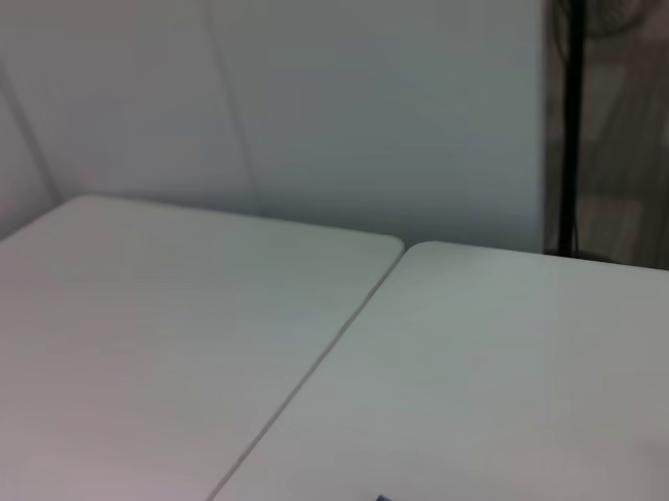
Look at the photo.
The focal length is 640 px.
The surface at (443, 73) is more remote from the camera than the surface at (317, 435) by 13 cm.
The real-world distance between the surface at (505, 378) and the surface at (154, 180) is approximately 62 cm.
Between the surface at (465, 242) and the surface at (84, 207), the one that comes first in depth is the surface at (465, 242).
